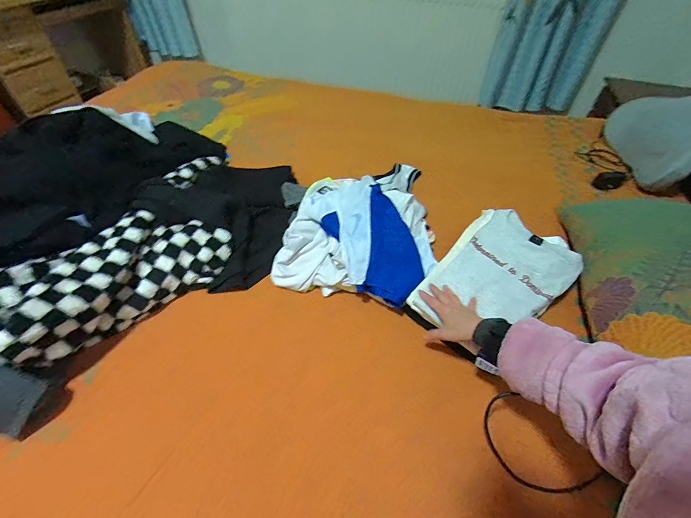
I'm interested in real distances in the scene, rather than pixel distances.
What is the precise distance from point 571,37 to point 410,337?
58.13 inches

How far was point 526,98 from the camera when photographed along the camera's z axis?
1802 millimetres

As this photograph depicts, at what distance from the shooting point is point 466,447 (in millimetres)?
518

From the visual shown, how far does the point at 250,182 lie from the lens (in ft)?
2.82

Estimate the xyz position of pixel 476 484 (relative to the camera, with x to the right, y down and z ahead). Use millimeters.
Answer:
(198, 342, 483)

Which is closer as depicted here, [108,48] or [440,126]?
[440,126]

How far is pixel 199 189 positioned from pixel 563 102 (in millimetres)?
2045

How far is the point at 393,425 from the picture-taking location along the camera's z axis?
551 mm

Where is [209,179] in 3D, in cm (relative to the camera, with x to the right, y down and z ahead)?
(-34.3, -20.0, 80.7)

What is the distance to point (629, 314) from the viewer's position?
0.57m

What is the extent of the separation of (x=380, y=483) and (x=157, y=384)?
42.3cm

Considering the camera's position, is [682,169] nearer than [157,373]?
No

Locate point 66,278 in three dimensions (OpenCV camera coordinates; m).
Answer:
(-0.481, 0.034, 0.550)

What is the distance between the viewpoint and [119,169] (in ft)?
2.39

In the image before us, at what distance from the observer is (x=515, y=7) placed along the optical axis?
119.5 cm

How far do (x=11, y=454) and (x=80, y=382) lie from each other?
118 millimetres

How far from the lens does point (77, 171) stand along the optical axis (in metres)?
0.67

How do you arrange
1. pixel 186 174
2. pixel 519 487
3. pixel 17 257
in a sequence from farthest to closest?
pixel 186 174 > pixel 17 257 > pixel 519 487

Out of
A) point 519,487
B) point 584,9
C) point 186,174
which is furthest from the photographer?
point 584,9

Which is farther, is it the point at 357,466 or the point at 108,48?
the point at 108,48

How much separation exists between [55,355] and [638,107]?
1737 mm

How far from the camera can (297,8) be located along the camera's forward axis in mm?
1864

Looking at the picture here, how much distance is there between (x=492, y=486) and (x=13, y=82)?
247.5 cm
